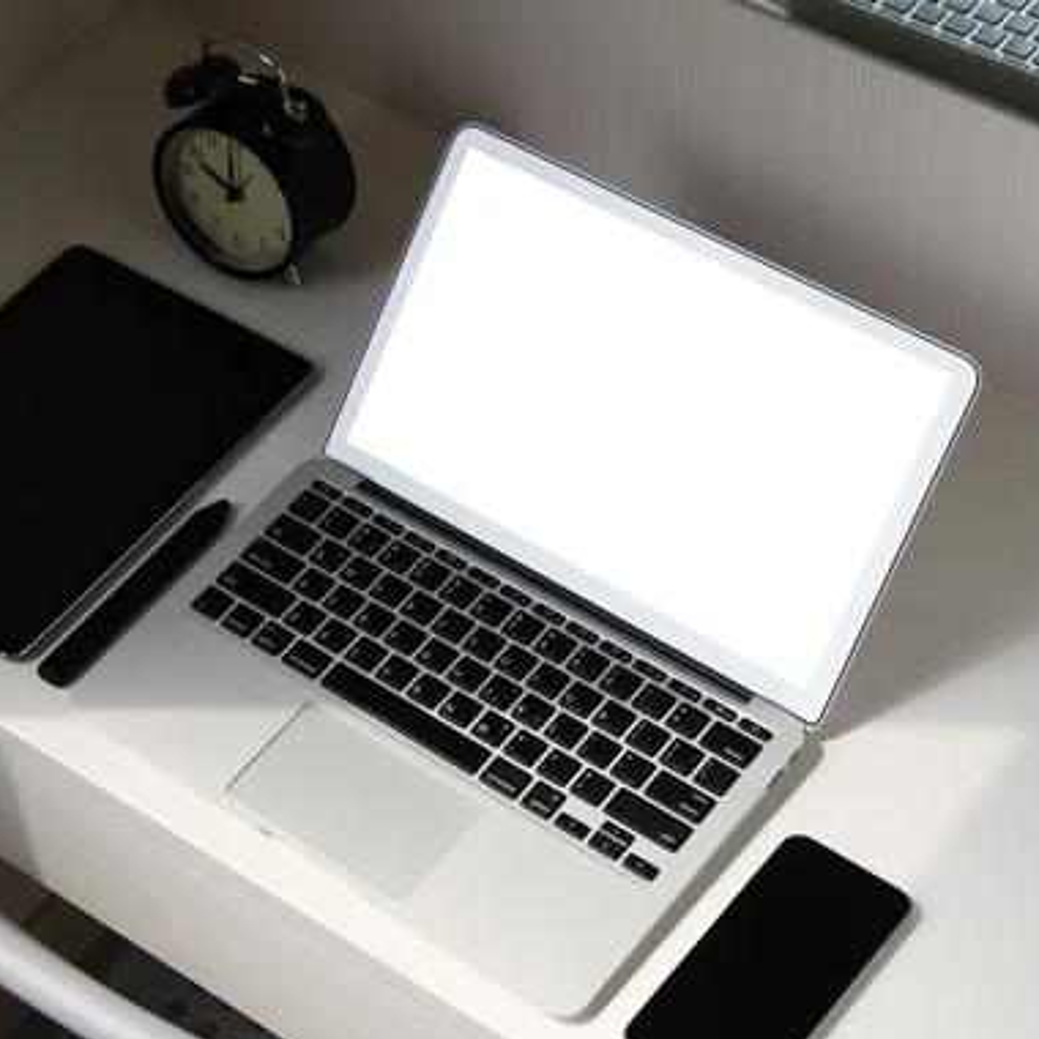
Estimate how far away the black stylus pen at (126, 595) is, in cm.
112.7
